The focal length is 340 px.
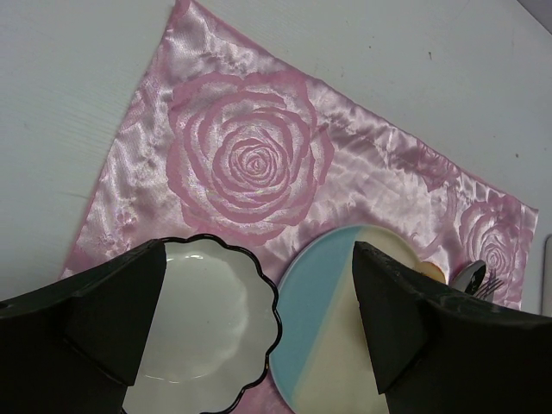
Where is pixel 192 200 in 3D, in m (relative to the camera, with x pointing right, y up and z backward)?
(-0.065, 0.008, -0.288)

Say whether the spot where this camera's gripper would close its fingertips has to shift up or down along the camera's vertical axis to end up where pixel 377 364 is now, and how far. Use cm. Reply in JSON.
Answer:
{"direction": "down", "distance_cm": 3.6}

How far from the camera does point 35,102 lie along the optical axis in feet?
0.81

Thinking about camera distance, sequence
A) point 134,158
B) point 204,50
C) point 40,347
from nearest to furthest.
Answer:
1. point 40,347
2. point 134,158
3. point 204,50

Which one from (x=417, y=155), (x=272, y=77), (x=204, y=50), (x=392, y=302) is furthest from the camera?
(x=417, y=155)

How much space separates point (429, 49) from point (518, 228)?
0.901 feet

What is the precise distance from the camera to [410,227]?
0.39m

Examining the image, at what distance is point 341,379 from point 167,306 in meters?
0.19

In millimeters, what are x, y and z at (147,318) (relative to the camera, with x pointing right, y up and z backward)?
(-47, -42, -130)

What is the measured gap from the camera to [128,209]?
10.45 inches

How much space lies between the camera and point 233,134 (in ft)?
0.99

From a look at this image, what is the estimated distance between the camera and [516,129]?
483mm

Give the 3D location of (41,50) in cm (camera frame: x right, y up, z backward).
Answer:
(-16.9, 11.8, -24.8)

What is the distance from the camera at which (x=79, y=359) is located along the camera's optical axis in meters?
0.08

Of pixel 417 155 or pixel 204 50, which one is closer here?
pixel 204 50

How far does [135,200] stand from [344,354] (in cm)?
25.2

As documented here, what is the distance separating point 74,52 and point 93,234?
0.14m

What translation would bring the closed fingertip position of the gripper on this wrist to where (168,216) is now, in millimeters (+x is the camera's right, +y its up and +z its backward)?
(-78, 12, -130)

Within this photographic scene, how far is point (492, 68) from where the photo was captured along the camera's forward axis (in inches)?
18.30

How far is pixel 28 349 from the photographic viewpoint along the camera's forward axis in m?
0.07

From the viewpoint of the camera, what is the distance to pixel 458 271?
417 mm

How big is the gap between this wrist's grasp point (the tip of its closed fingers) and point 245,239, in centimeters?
15.9

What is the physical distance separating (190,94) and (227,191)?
88 mm

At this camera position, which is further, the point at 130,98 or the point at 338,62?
the point at 338,62

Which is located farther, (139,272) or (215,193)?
(215,193)

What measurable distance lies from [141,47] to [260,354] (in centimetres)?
27.0

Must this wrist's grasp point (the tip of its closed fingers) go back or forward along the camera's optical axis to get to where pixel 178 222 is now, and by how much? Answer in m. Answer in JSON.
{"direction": "forward", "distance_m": 0.133}
